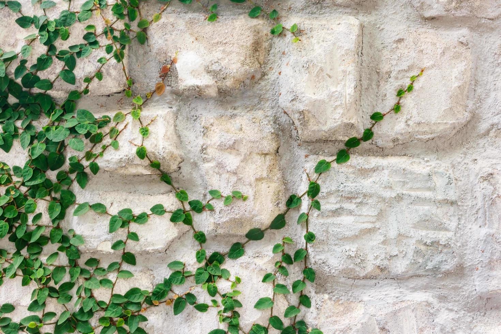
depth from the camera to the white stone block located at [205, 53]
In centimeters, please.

I'd estimate 104.8 centimeters.

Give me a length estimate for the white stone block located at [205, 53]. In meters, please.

About 0.228 meters, I think.

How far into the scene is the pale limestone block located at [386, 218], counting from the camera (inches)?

Estimated at 40.5 inches.

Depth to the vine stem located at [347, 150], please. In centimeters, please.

Roughly 104.0 centimeters.

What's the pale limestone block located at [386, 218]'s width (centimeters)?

That'd be about 24.7 centimeters.

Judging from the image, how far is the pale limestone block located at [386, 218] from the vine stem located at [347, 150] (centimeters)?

That's roughly 13.2 centimeters.

